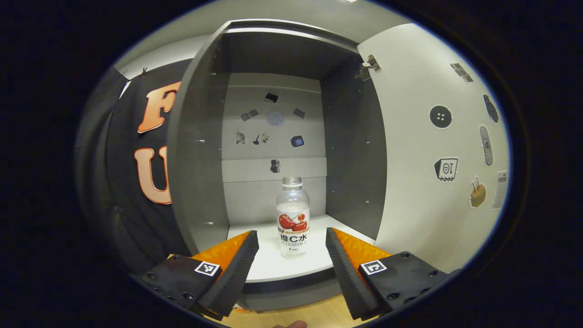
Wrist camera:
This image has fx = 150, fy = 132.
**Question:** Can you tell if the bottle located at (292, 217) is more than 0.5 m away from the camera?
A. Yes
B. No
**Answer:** B

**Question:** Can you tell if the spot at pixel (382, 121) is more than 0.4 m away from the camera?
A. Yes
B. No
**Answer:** B

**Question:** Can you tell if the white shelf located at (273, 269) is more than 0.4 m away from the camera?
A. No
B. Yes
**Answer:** A

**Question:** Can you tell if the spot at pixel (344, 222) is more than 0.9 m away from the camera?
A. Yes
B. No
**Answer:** B

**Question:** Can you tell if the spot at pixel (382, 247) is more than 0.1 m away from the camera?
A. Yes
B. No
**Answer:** A

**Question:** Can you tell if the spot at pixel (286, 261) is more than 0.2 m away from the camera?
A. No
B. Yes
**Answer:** B

